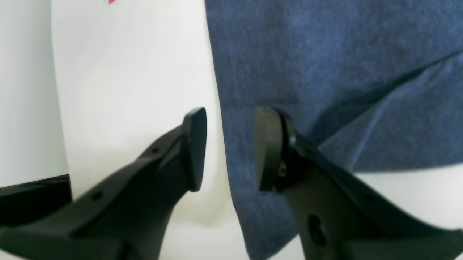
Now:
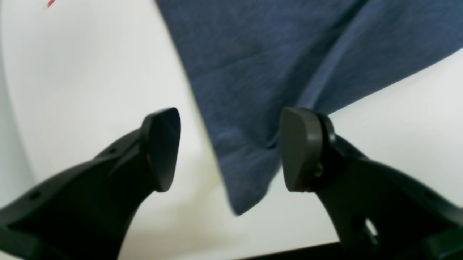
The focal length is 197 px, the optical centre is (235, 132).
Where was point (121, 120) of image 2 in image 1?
[151, 126]
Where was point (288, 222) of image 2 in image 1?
out of view
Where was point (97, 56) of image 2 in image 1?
[143, 64]
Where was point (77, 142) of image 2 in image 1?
[108, 133]
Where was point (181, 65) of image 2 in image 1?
[217, 93]
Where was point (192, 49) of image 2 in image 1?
[230, 82]
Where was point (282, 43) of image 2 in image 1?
[317, 100]
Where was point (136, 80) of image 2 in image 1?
[173, 95]
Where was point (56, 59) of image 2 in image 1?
[107, 55]
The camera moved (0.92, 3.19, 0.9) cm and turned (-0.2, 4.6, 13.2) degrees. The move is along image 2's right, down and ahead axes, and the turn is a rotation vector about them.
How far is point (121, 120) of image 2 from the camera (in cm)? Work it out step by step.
Same point in image 1: (151, 126)
Lens distortion: small
Without the rotation = (151, 126) rotated by (0.2, -4.6, -13.2) degrees = (133, 147)
Disparity in y = 147 - 120 = 27 px
Pixels from centre = 147 - 132 = 15 px
Depth = (focal length · move down - pixels from centre · move ahead) / disparity = (197 · 3.19 - 15 · 0.9) / 27 = (628.43 - 13.5) / 27 = 614.93 / 27 = 22.8 cm
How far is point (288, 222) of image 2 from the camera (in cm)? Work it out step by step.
Same point in image 1: out of view, so can't triangulate
Depth ≈ 18.0 cm
